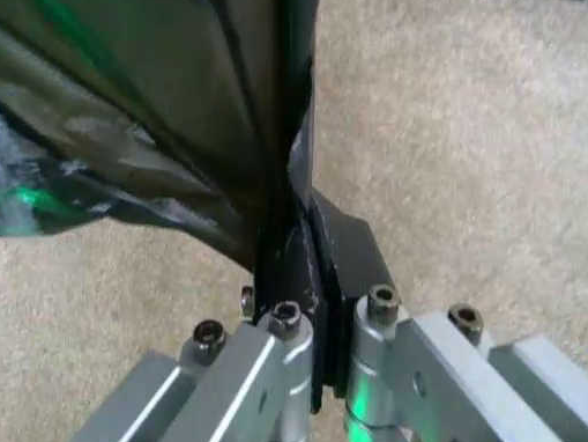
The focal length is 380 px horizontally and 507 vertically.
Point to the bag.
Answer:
[185,70]

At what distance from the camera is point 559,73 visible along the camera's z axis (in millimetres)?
460

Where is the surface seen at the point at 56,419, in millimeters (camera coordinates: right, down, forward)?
(-209, 131, 314)

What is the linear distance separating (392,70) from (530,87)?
158mm

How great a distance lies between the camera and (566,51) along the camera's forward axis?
18.52 inches

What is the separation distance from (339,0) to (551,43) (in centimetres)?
25.7

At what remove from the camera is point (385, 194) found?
15.92 inches

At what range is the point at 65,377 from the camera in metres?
0.326

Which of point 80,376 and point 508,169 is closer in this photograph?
point 80,376

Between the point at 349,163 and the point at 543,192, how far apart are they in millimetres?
202

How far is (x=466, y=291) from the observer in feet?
1.233

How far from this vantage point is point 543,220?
0.404 m

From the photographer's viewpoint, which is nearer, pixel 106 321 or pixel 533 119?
pixel 106 321

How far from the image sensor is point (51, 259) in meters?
0.364

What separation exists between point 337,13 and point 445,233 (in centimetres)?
24.4

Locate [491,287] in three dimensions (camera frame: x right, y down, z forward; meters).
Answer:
(0.189, 0.048, 0.379)

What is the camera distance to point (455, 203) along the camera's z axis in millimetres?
406
